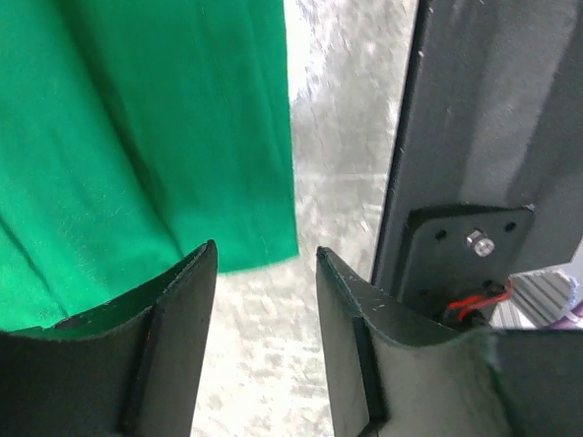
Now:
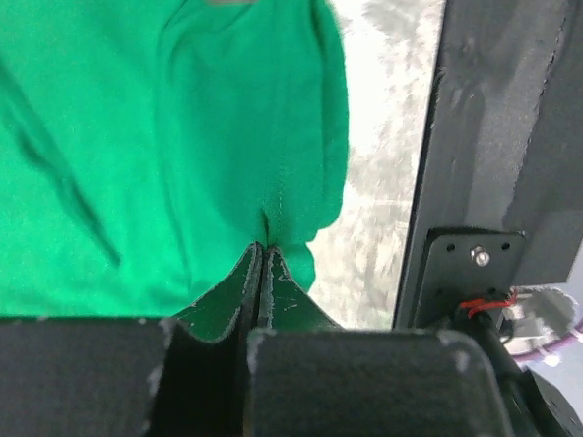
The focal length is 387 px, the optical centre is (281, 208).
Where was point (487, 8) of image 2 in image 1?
out of view
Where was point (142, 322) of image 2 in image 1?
on the gripper
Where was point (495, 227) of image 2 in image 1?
[497, 202]
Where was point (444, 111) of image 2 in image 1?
[439, 29]
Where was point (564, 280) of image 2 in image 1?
[569, 260]
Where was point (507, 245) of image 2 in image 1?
[512, 225]
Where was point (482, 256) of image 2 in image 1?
[482, 244]
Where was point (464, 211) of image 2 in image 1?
[458, 182]
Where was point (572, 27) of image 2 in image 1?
out of view
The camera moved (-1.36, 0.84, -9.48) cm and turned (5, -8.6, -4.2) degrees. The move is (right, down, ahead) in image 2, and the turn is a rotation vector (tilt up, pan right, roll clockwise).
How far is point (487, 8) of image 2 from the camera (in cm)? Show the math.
In image 1: out of view, so can't triangulate
Depth ≈ 20.9 cm
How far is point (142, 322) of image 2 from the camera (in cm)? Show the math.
In image 1: it moves with the camera, so can't triangulate
Depth ≈ 3.4 cm
